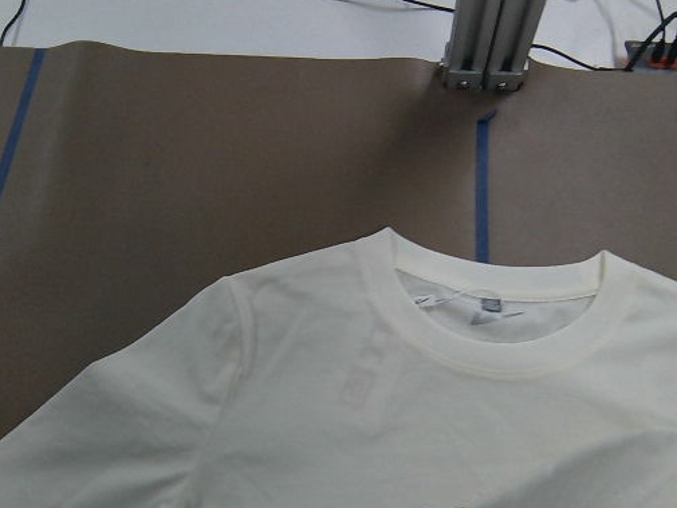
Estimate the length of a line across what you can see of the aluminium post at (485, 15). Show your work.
Real size ≈ 6.6 cm
Endpoints: (453, 9), (538, 26)
Size in pixels = sqrt((538 - 453)^2 + (26 - 9)^2) = 87 px
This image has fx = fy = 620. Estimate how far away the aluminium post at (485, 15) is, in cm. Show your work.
Depth = focal length * real size / size in pixels = 620 * 6.6 / 87 = 47.0 cm
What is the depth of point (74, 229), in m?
0.497
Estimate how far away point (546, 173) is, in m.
0.503
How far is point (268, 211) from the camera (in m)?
0.498
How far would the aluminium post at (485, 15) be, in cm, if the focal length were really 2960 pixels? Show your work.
Depth = focal length * real size / size in pixels = 2960 * 6.6 / 87 = 224.6 cm
